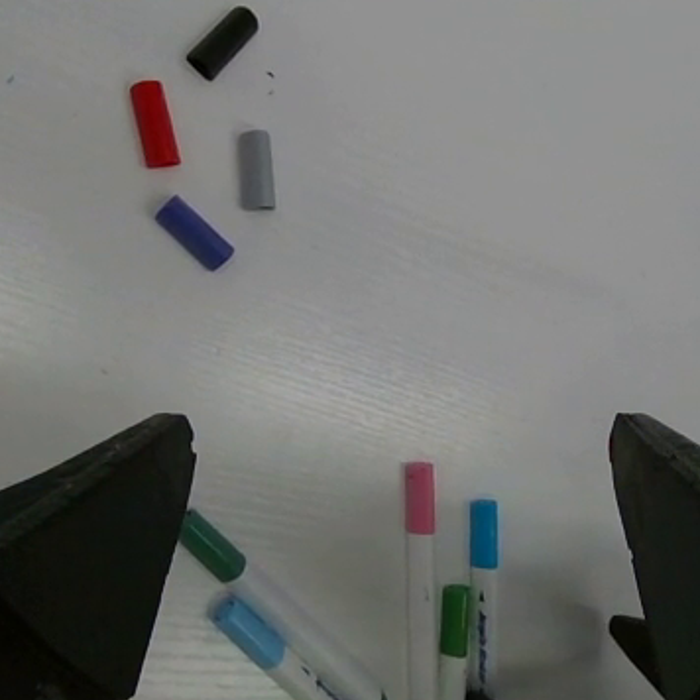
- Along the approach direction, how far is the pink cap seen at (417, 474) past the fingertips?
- 8.7 cm along the approach axis.
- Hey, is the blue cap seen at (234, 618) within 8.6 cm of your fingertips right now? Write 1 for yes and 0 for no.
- 0
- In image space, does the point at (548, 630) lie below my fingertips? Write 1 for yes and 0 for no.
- 1.
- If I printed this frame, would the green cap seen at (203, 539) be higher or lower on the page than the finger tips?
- In the frame, the green cap seen at (203, 539) appears lower than the finger tips.
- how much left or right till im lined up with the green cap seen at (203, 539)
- From here, 7.9 cm to the left.
